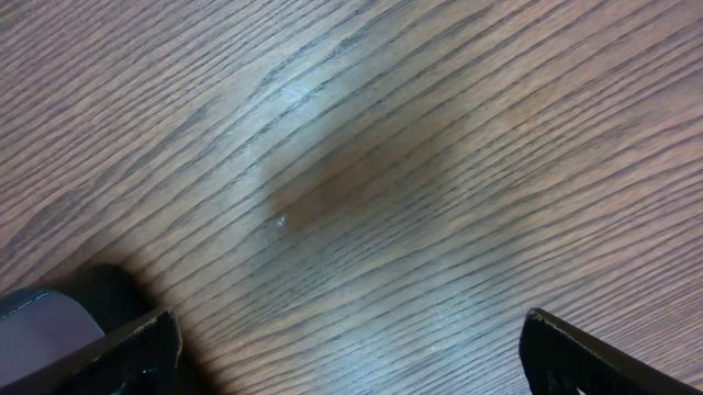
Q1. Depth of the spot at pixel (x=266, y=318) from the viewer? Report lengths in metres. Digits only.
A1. 0.210

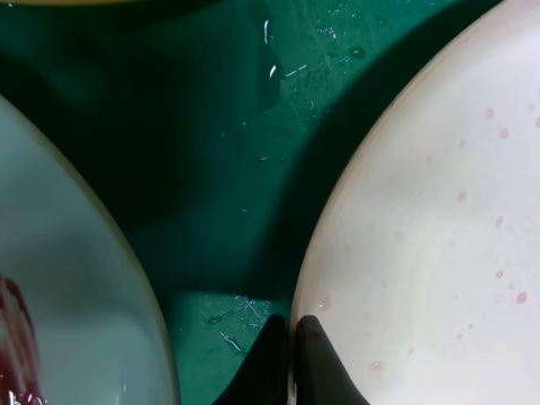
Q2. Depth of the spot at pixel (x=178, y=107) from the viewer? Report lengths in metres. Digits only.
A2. 0.088

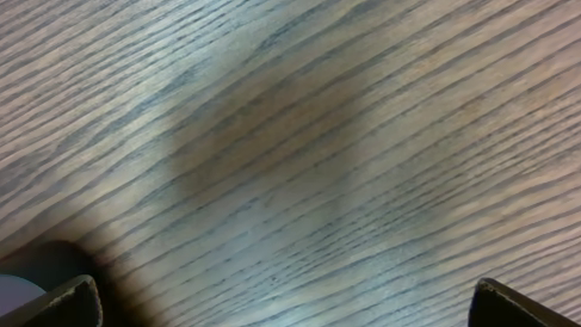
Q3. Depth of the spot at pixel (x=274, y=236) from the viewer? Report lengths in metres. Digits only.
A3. 0.195

